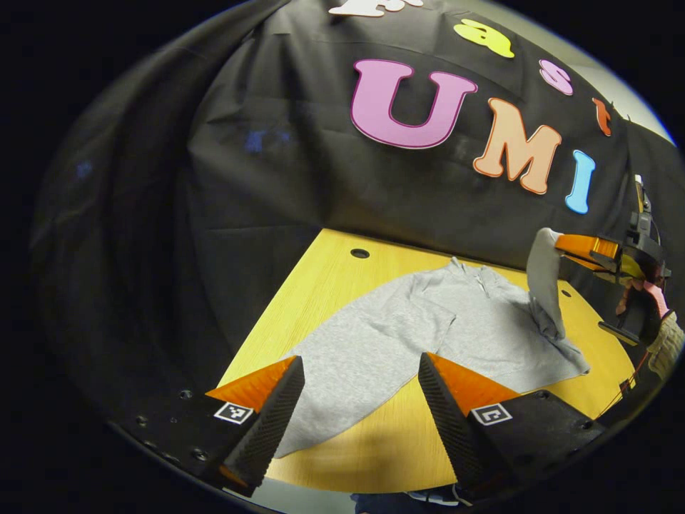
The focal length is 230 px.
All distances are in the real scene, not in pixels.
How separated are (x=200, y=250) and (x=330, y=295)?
428 mm

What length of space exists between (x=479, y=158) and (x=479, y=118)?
0.451 ft

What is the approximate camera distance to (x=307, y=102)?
0.47 meters

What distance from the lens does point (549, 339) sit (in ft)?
1.10

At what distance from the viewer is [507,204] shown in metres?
0.56

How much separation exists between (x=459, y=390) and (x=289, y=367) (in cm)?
10.0

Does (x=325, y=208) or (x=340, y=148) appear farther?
(x=325, y=208)

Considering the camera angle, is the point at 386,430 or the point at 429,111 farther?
the point at 429,111

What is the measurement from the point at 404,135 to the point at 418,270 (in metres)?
0.41

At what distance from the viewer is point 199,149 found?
443 millimetres

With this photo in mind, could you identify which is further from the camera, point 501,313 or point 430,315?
point 501,313

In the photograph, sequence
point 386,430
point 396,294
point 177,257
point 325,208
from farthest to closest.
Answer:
1. point 325,208
2. point 177,257
3. point 396,294
4. point 386,430

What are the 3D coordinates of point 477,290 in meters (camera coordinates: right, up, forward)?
(0.351, -0.101, 0.518)

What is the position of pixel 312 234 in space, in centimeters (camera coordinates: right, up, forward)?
(-9.3, 7.8, 68.9)

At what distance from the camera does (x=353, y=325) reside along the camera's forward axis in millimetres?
355

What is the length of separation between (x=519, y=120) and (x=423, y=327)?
702 millimetres

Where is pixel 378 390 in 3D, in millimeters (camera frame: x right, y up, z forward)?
(42, -192, 242)

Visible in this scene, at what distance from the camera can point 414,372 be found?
10.69 inches

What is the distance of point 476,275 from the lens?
586 mm

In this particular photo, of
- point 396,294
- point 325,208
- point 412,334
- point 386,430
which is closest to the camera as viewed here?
point 386,430

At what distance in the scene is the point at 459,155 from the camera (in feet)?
1.66

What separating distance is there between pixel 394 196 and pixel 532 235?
1.710ft

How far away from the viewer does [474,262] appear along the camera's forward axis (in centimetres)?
67.4
